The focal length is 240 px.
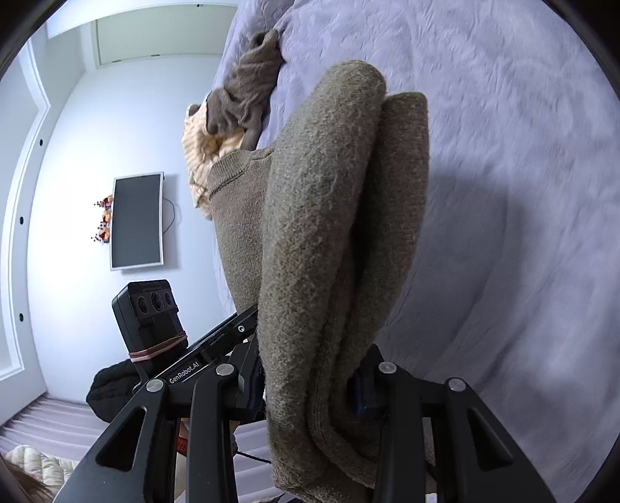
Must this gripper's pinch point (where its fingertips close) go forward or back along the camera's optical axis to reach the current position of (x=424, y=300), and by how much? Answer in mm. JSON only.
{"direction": "forward", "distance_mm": 41}

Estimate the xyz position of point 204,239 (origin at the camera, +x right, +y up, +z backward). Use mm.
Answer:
(-755, 168, -1674)

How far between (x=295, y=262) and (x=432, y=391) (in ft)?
0.22

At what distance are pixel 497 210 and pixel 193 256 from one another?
1783 mm

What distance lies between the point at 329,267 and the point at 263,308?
2.4cm

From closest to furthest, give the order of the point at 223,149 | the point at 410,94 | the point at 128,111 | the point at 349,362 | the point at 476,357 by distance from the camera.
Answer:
the point at 410,94 < the point at 349,362 < the point at 476,357 < the point at 223,149 < the point at 128,111

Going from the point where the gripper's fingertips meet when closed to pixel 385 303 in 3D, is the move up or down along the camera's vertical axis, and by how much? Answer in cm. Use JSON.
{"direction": "up", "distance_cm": 2.4}

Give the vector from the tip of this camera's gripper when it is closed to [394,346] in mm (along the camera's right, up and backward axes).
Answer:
(81, -40, -68)

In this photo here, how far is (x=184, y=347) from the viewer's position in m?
0.24

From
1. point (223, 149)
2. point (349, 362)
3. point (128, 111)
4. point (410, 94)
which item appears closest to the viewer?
point (410, 94)

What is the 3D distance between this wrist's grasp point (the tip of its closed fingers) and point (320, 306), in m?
0.07

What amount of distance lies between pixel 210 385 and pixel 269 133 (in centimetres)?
45.7

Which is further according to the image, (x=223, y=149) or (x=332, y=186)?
(x=223, y=149)

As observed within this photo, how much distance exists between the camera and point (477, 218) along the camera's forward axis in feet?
0.41

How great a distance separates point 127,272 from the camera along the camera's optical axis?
4.527 ft

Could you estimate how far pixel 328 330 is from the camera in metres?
0.07

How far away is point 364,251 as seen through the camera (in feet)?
0.23

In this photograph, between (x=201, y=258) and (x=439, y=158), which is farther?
(x=201, y=258)

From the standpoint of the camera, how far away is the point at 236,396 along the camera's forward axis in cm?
7.0

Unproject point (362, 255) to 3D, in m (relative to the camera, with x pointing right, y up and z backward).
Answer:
(0.017, 0.002, -0.070)

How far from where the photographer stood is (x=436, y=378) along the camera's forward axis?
0.498 feet

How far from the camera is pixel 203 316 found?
1.61m

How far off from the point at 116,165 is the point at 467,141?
7.068 feet

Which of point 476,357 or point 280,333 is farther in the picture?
point 476,357

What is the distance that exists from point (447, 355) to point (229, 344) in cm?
16.9

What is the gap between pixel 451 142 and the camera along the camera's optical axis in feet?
0.44

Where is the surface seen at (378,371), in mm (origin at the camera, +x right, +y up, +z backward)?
(27, -40, -77)
